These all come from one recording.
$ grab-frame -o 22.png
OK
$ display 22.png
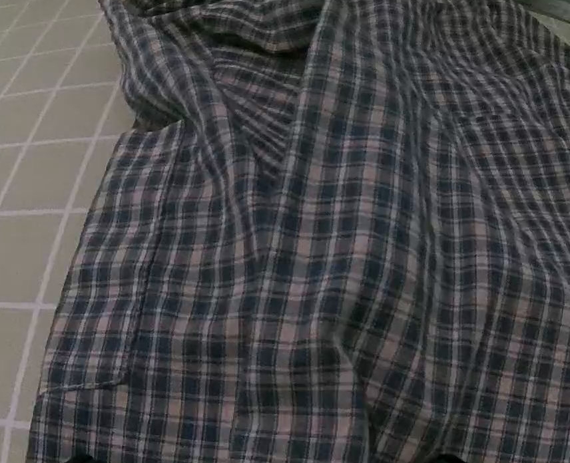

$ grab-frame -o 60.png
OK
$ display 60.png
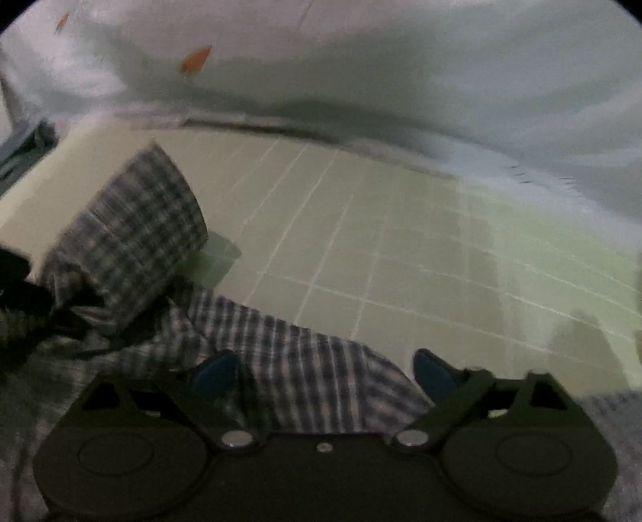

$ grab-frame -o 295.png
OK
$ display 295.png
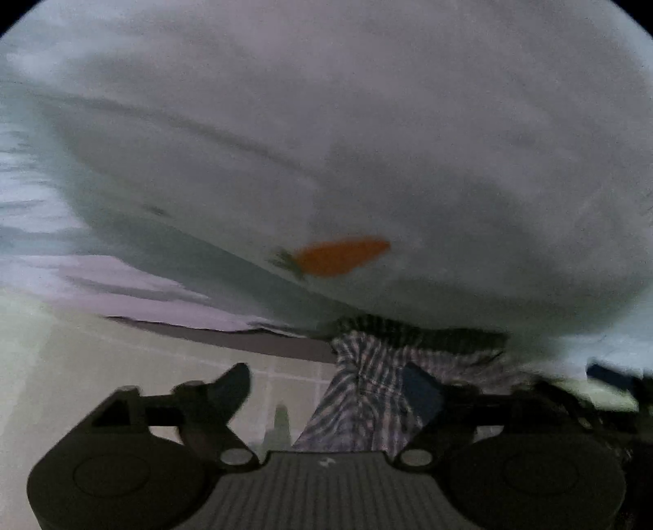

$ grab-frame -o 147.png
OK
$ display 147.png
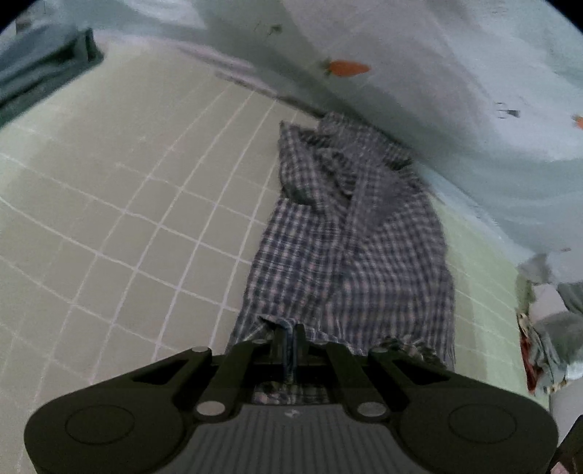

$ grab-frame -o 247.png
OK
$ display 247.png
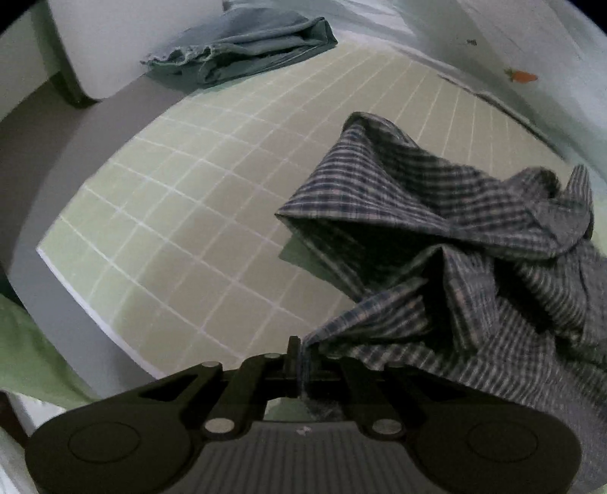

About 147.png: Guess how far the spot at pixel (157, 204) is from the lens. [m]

0.226 m

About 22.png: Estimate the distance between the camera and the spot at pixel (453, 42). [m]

0.302 m

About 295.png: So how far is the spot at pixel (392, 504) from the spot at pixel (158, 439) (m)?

0.054 m

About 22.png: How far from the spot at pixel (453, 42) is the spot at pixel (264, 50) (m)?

0.135 m

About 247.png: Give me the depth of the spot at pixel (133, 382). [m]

0.179 m

